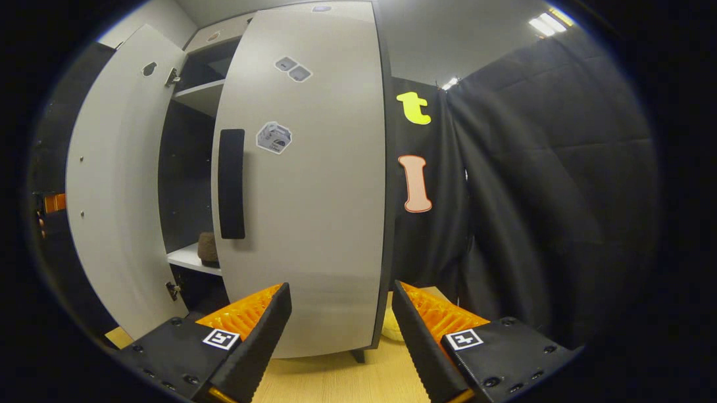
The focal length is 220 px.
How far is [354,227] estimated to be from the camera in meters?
0.339

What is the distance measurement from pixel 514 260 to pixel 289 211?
36.94 inches

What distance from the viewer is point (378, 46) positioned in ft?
1.028

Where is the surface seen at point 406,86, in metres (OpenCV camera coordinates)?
(0.333, -0.853, 1.173)

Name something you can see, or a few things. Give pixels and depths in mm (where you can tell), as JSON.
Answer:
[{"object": "tall pale-grey shoe cabinet", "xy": [210, 42]}, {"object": "brown shoe", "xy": [208, 249], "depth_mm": 351}]

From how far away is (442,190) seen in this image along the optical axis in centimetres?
109.5

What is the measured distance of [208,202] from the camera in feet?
1.879

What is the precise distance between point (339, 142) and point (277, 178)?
0.379 feet

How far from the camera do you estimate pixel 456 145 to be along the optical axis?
112.0cm

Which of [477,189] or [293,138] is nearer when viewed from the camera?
[293,138]

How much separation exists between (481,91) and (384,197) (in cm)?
110.3

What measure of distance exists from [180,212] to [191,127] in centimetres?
27.8

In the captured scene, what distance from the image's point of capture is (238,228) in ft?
0.880

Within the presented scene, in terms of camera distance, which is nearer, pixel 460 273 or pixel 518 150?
pixel 518 150

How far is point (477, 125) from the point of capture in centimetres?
95.8

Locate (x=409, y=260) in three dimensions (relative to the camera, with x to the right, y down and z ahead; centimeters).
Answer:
(27.7, 35.9, 107.2)

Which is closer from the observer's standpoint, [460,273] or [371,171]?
[371,171]

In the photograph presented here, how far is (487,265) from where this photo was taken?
0.867 m
